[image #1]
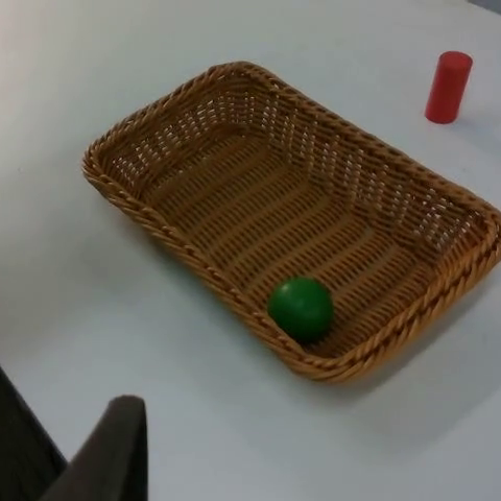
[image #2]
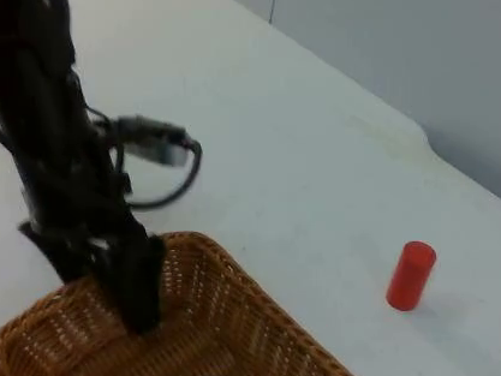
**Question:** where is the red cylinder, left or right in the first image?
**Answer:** right

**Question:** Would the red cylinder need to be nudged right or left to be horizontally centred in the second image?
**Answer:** left

